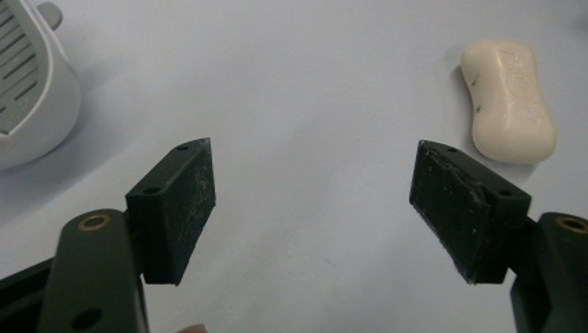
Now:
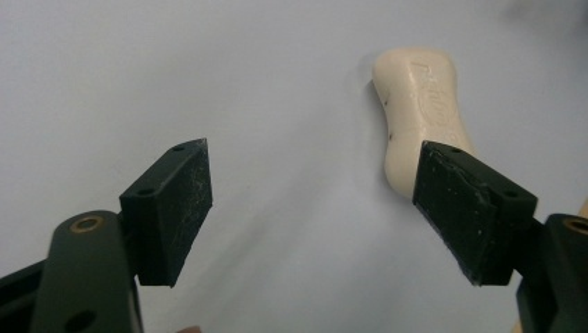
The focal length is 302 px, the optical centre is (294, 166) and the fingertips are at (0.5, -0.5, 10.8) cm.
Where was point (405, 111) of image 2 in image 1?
[494, 88]
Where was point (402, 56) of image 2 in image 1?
[491, 45]
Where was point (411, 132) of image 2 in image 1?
[499, 104]
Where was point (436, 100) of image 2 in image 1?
[521, 80]
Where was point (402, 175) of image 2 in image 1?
[490, 140]
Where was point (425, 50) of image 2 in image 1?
[511, 42]
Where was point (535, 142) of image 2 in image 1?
out of view
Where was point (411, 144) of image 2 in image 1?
[499, 115]
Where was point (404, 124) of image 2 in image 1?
[493, 98]
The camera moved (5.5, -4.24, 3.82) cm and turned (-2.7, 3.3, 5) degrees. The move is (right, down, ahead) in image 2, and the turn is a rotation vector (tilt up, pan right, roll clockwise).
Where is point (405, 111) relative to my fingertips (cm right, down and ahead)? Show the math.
In image 1: (494, 88)
Lens distortion: small
Without the rotation = (494, 88) rotated by (2.7, -3.3, -5) degrees = (465, 60)
Disparity in x = 465 - 405 = 60 px
Pixels from centre = 465 - 294 = 171 px
Depth = (focal length × move right - pixels from centre × move ahead) / disparity = (302 × 5.5 - 171 × 3.82) / 60 = (1661 - 653.22) / 60 = 1007.78 / 60 = 16.8 cm
Right of the camera = (x - centre x) × depth / focal length = (405 - 294) × 16.8 / 302 = 6.2 cm
Down from the camera = (y - centre y) × depth / focal length = (111 - 166) × 16.8 / 302 = -3.1 cm
From the fingertips = (right, down, depth) - fingertips = (6.2, -3.1, 16.8) - (0.5, -0.5, 10.8) = (5.7, -2.6, 6.0) cm
Would the fingertips close on that exact spot? no
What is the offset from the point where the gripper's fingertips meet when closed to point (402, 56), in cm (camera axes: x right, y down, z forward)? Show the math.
In image 1: (491, 45)
Lens distortion: small
Without the rotation = (491, 45) rotated by (2.7, -3.3, -5) degrees = (459, 17)
Disparity in x = 459 - 402 = 57 px
Pixels from centre = 459 - 294 = 165 px
Depth = (focal length × move right - pixels from centre × move ahead) / disparity = (302 × 5.5 - 165 × 3.82) / 57 = (1661 - 630.3) / 57 = 1030.7 / 57 = 18.1 cm
Right of the camera ≈ 6.6 cm
Down from the camera ≈ -6.7 cm
From the fingertips = (right, down, depth) - fingertips = (6.6, -6.7, 18.1) - (0.5, -0.5, 10.8) = (6.1, -6.2, 7.3) cm
Would the fingertips close on that exact spot? no
